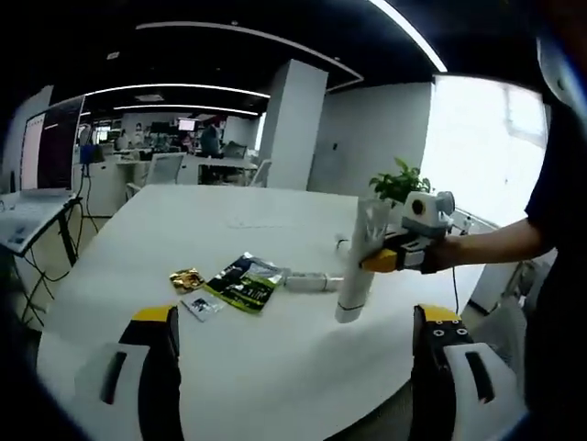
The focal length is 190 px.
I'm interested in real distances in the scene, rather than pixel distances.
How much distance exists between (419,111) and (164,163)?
312.0 cm

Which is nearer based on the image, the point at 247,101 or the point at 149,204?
the point at 149,204

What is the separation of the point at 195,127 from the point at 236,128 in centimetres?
141.1

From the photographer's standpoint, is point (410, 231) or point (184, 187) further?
point (184, 187)

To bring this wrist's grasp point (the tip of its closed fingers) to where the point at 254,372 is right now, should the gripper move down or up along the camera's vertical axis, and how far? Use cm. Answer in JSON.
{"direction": "down", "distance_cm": 14.1}

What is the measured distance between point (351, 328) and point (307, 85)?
336.4 centimetres

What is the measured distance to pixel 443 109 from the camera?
1.69 m

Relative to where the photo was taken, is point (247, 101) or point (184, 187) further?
point (247, 101)

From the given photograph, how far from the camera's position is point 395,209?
3.158 ft

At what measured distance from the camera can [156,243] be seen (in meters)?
0.40

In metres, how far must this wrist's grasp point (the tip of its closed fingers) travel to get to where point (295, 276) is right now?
0.25

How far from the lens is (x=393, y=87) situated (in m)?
2.30

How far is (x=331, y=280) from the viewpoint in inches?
15.03

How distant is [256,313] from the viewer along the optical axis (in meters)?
0.29

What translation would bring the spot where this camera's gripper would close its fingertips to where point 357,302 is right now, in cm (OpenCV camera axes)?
(8.7, 6.5, 12.3)

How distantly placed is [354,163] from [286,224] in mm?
2868

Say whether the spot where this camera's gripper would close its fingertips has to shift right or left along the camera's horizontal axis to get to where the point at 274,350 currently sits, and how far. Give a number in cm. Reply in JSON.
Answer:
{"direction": "left", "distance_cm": 2.9}

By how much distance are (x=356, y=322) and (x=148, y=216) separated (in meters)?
0.68

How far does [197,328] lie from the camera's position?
0.23 metres

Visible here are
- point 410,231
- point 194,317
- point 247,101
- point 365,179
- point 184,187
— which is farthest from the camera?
point 247,101

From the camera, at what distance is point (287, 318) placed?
11.50 inches

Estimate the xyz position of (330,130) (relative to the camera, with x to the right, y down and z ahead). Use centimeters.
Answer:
(69.3, -188.1, 370.2)

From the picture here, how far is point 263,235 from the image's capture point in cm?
57.2

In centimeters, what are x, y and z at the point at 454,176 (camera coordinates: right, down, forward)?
(190.7, -53.0, 174.5)

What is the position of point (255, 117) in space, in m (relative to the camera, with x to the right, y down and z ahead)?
(-1.296, -3.199, 5.331)

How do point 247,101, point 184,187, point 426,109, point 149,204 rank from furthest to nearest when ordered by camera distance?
point 247,101 > point 426,109 > point 184,187 > point 149,204

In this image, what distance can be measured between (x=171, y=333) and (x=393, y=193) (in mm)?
1074
